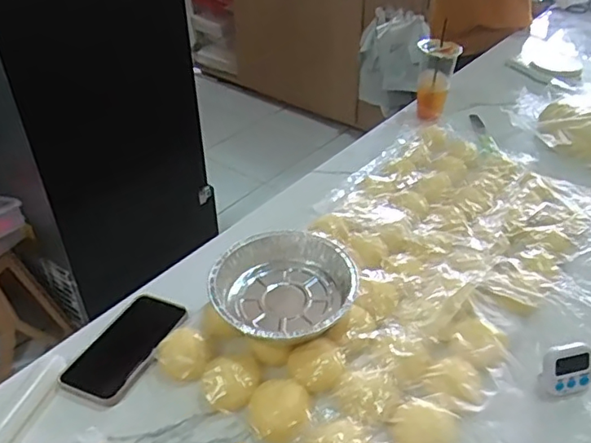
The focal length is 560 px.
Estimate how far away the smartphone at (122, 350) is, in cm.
65.9
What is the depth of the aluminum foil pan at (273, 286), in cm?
68.7
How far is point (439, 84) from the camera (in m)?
1.111
